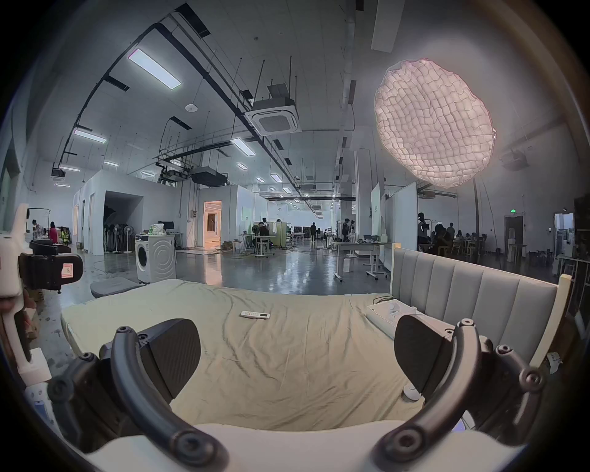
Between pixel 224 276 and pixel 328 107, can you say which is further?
pixel 328 107

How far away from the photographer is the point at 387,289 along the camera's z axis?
256.6 cm

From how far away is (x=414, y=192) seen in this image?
233.5 cm

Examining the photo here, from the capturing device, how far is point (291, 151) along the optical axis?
24.176 feet

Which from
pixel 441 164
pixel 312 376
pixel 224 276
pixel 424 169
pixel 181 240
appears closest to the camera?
pixel 312 376

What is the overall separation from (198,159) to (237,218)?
343.3 cm

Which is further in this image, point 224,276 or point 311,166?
point 311,166

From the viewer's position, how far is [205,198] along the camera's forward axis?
24.339ft

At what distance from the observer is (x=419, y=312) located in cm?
68.0

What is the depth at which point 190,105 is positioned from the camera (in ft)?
7.41

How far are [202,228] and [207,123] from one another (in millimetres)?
4546

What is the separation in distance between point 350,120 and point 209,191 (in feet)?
21.96

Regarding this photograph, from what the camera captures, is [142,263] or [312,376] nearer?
[312,376]

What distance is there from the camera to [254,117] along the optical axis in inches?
117.05

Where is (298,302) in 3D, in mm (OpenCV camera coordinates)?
(26, 429, 1080)

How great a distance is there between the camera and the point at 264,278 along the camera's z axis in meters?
3.48

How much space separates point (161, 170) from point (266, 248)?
5.71m

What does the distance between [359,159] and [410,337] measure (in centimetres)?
692.5

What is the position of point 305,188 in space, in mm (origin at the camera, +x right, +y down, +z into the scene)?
(482, -2073, 7429)

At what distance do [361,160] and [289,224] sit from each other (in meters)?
3.86

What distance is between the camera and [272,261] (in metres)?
5.15

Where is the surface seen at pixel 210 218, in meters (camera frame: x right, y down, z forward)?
(-3.921, -0.844, 7.531)

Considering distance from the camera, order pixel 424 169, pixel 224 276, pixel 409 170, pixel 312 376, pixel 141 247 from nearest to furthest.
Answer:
pixel 312 376 → pixel 424 169 → pixel 409 170 → pixel 141 247 → pixel 224 276
